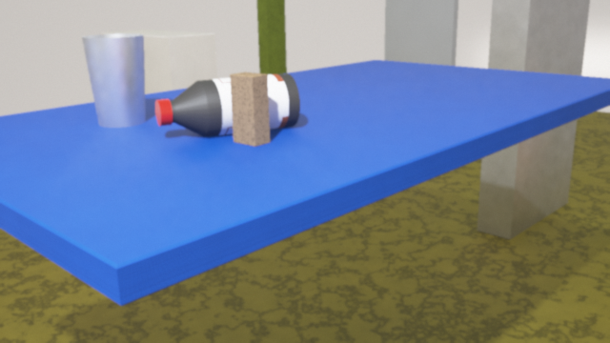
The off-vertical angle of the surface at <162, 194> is 90°.
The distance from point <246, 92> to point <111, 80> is 20.7 cm.
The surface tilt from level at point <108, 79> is 86°.
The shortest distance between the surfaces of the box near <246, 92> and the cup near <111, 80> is 16.8 cm.
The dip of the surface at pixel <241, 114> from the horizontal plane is 90°.
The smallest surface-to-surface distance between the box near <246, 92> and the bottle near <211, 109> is 0.5 cm.
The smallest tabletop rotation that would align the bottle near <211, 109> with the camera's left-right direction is 25°.
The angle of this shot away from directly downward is 73°.
